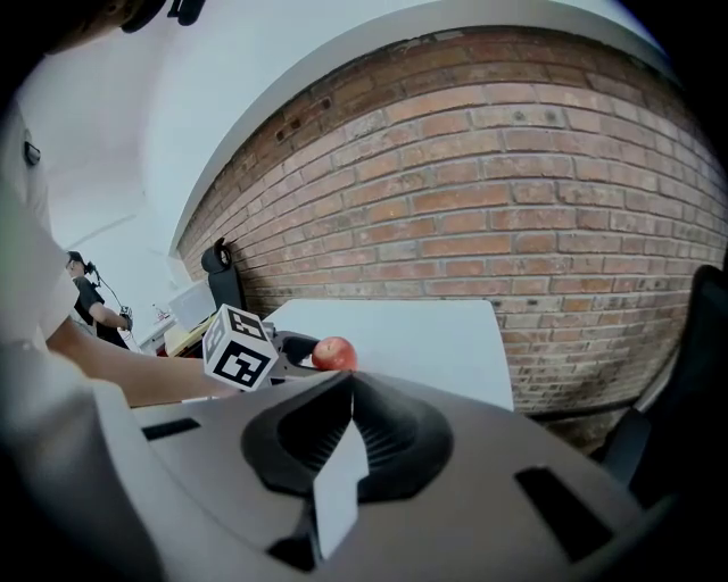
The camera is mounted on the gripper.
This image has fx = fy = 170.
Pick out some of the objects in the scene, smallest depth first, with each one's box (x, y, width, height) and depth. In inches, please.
white box: [202, 305, 77, 86], 6.3 in
black office chair: [201, 238, 46, 72], 30.7 in

